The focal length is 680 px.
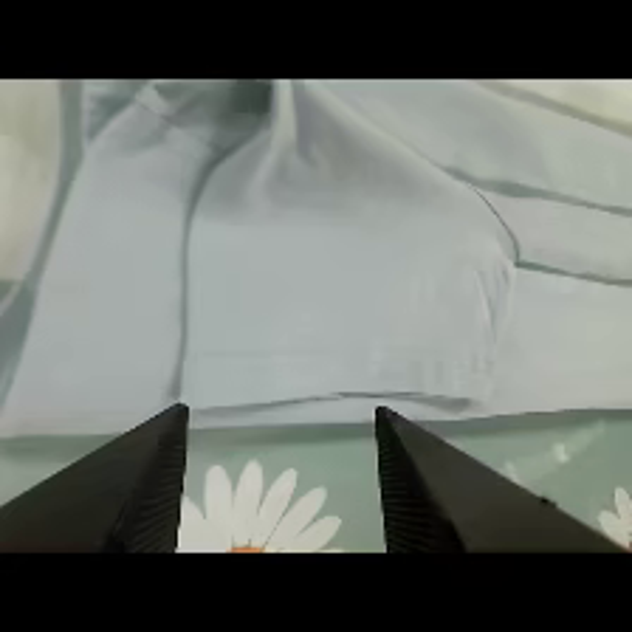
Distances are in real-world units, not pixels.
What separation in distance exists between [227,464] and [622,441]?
0.915 feet

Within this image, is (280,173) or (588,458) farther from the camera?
(588,458)

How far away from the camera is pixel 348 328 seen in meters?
0.340

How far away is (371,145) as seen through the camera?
0.329 meters

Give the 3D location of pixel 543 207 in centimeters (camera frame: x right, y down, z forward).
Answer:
(14.2, -6.8, 38.7)

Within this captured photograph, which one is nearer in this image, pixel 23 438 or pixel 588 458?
pixel 23 438

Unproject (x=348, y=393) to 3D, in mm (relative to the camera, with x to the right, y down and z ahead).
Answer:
(27, 34, 346)

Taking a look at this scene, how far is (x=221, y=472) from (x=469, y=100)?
0.745 ft

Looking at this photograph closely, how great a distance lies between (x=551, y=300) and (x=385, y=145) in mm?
147

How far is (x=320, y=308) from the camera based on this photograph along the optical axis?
1.086 feet

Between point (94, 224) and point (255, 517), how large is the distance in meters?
0.157

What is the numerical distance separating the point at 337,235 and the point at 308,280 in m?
0.026

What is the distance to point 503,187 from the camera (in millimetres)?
371

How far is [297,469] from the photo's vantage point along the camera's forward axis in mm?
337

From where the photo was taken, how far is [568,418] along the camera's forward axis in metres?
0.422

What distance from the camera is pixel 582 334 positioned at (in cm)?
41.7

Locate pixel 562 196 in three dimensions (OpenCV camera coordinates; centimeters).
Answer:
(15.5, -7.6, 39.2)

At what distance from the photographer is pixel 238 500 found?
0.323 metres

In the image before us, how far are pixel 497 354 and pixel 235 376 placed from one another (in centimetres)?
16.1

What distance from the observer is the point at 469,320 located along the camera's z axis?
1.229 feet

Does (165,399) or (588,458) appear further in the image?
(588,458)
